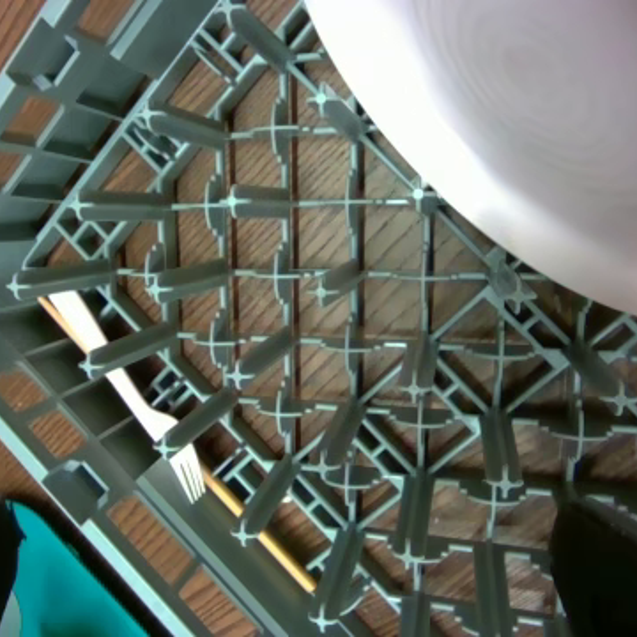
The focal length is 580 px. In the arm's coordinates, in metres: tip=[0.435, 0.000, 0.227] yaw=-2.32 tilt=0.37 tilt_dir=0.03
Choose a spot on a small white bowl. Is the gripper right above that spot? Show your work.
Small white bowl: pixel (625, 126)
Going straight down, the gripper lands at: (397, 313)
Gap right in the picture: about 0.076 m
Gap up in the picture: about 0.079 m
Picture right, in the arm's axes = (cos(yaw), sin(yaw)) = (cos(-2.32), sin(-2.32)) = (-0.681, -0.732)
Picture up, in the arm's axes = (-sin(yaw), cos(yaw)) = (0.732, -0.681)
Move = gap right * picture right + gap up * picture up = 0.076 * (-0.681, -0.732) + 0.079 * (0.732, -0.681) = (0.006, -0.109) m
Goal = tip + move = (0.435, 0.000) + (0.006, -0.109) = (0.441, -0.109) m
Length of the move = sqrt(0.006^2 + (-0.109)^2) = 0.109 m
Lined up (within 0.02 m)? 0.109 >= 0.02, so no
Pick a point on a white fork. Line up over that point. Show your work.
White fork: pixel (82, 324)
Going straight down, the gripper lands at: (397, 313)
Gap right in the picture: about -0.187 m
Gap up in the picture: about -0.014 m
Picture right, in the arm's axes = (cos(yaw), sin(yaw)) = (cos(-2.32), sin(-2.32)) = (-0.681, -0.732)
Picture up, in the arm's axes = (-sin(yaw), cos(yaw)) = (0.732, -0.681)
Move = gap right * picture right + gap up * picture up = -0.187 * (-0.681, -0.732) + (-0.014) * (0.732, -0.681) = (0.117, 0.146) m
Goal = tip + move = (0.435, 0.000) + (0.117, 0.146) = (0.552, 0.146) m
Length of the move = sqrt(0.117^2 + 0.146^2) = 0.187 m
Lined up before the move (within 0.02 m)? 0.187 >= 0.02, so no
